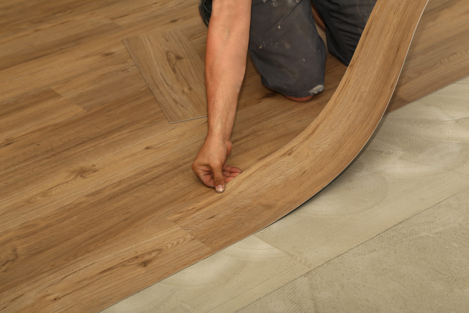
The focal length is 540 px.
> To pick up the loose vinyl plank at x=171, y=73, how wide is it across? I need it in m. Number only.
0.15
